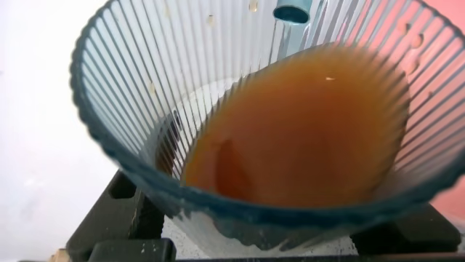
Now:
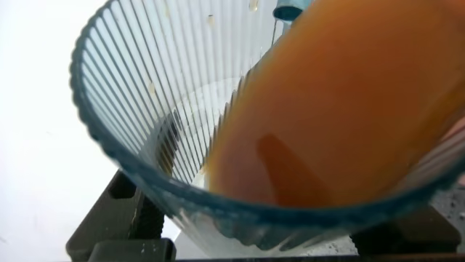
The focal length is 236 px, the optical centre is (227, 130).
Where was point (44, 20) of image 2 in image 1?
out of view
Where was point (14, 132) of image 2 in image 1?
out of view
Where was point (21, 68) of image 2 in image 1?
out of view
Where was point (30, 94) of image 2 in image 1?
out of view
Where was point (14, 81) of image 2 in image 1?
out of view
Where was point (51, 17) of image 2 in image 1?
out of view
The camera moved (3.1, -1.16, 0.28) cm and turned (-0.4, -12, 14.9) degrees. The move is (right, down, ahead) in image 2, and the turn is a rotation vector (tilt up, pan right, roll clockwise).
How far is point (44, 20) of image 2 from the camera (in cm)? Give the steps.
Same point in image 1: out of view, so can't triangulate
Depth ≈ 26.7 cm
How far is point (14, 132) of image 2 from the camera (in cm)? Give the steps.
Same point in image 1: out of view, so can't triangulate
Depth ≈ 33.5 cm
